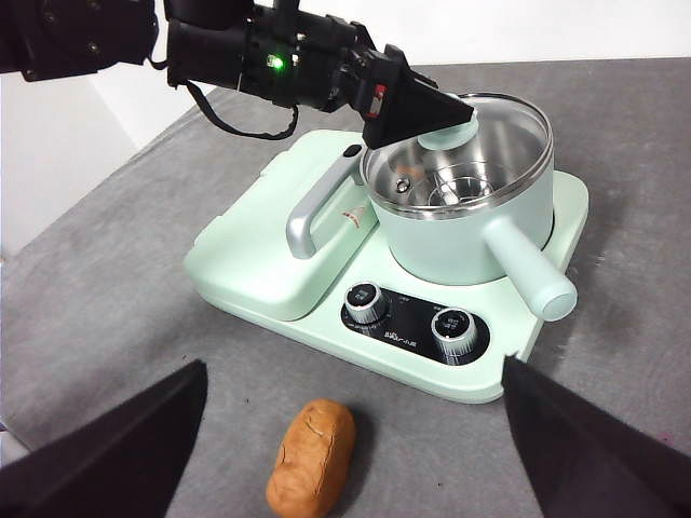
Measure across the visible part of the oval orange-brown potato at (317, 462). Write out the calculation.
Physical size ≈ 5.7 cm
Edges: (278, 449), (348, 473)
Apparent size = √((348 - 278)² + (473 - 449)²) = 74 px
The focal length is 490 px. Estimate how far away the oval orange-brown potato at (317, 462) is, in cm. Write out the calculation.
Distance = focal length · physical size / apparent size = 490 · 5.7 / 74 = 37.7 cm
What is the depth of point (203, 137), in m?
0.93
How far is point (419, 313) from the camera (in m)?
0.41
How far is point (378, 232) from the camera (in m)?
0.50
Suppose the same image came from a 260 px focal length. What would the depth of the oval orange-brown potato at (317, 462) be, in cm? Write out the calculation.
Distance = focal length · physical size / apparent size = 260 · 5.7 / 74 = 20.0 cm
